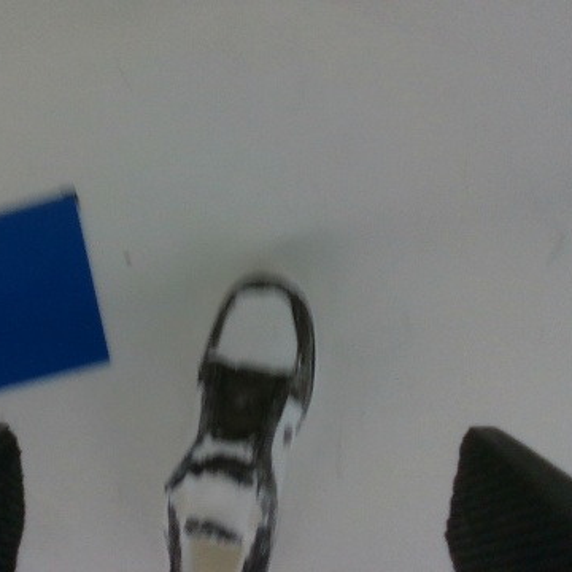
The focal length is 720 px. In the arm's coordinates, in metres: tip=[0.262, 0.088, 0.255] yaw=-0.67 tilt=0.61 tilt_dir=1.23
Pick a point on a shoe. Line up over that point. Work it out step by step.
Shoe: pixel (243, 428)
Going straight down, the gripper lands at: (316, 462)
Gap right in the image ≈ -0.025 m
Gap up in the image ≈ 0.014 m
Image right, in the arm's axes = (cos(yaw), sin(yaw)) = (cos(-0.67), sin(-0.67)) = (0.784, -0.621)
Image up, in the arm's axes = (-sin(yaw), cos(yaw)) = (0.621, 0.784)
Move = gap right * image right + gap up * image up = -0.025 * (0.784, -0.621) + 0.014 * (0.621, 0.784) = (-0.011, 0.027) m
New position = tip + move = (0.262, 0.088) + (-0.011, 0.027) = (0.251, 0.115) m
Length of the move = sqrt((-0.011)^2 + 0.027^2) = 0.029 m
Already lined up (within 0.02 m)? 0.029 >= 0.02, so no
